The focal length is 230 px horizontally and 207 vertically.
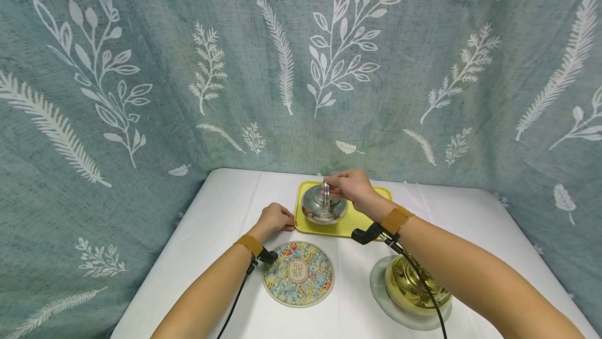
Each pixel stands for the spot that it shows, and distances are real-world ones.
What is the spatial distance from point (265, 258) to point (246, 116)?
1.456 ft

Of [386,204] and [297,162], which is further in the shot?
[297,162]

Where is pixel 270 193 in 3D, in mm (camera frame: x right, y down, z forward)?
(-80, 91, 785)

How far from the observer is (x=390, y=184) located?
834mm

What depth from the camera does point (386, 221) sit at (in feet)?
1.359

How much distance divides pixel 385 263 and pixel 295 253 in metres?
0.230

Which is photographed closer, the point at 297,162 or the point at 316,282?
the point at 316,282

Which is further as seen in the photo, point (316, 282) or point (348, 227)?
point (348, 227)

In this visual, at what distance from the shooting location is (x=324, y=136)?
719 millimetres

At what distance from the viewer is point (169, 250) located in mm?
629

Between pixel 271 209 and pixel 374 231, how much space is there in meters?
0.281

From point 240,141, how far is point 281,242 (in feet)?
1.269

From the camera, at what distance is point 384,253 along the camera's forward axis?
2.033ft

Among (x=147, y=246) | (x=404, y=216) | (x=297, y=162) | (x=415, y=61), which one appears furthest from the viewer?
(x=297, y=162)

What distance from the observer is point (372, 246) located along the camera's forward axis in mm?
636

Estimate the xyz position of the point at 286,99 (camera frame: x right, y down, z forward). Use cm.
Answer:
(-2.0, -21.5, 64.4)

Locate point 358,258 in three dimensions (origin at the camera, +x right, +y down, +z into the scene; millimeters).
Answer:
(170, 261, 613)

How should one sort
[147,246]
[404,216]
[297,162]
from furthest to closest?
[297,162] > [147,246] > [404,216]

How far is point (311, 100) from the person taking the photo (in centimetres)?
62.2

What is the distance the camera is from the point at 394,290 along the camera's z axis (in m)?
0.505

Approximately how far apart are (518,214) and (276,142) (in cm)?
80.6

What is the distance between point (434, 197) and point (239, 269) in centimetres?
67.4

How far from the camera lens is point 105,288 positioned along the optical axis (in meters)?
0.486
